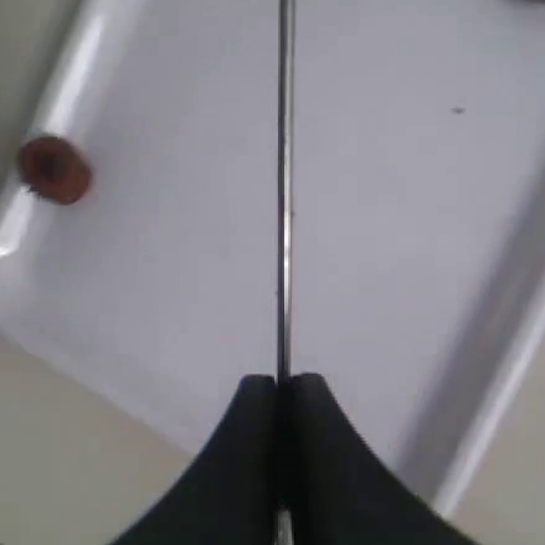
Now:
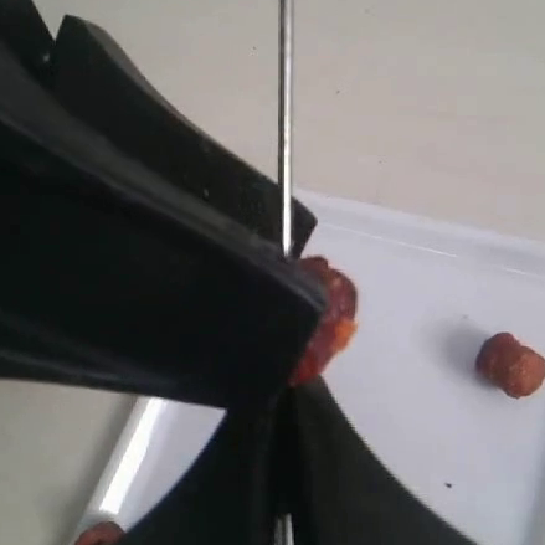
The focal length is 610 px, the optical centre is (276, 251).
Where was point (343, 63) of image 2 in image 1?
out of view
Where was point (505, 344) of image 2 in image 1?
out of view
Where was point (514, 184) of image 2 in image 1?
out of view
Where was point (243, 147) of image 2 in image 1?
out of view
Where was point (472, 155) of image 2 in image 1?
out of view
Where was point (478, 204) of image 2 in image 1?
out of view
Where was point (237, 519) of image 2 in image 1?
on the gripper
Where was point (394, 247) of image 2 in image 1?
out of view
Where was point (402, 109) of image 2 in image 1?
out of view
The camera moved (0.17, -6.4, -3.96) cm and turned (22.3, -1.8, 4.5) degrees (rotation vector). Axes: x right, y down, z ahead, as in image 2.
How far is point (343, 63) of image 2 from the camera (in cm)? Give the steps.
Same point in image 1: out of view, so can't triangulate
Depth by eye ≈ 35.2 cm
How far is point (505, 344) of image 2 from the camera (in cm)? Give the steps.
Same point in image 1: out of view, so can't triangulate
Depth by eye ≈ 24.3 cm
